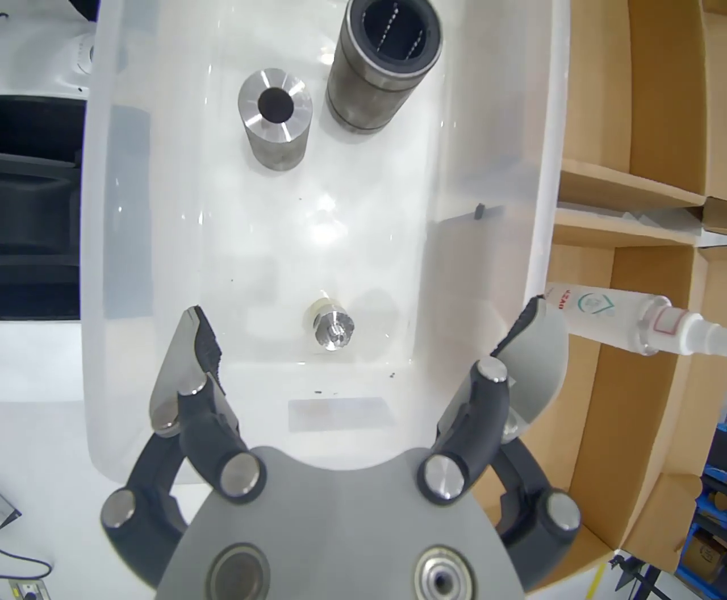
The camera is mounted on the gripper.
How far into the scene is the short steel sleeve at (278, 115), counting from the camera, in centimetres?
Around 14.6 centimetres.
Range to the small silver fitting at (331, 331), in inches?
Around 6.8 inches.
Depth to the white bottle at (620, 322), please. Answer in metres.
Around 0.166 metres.
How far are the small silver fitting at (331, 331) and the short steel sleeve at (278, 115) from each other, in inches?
Around 5.0 inches.
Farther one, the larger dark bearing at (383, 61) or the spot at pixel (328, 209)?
The spot at pixel (328, 209).
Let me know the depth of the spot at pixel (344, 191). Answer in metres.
Around 0.200 metres.
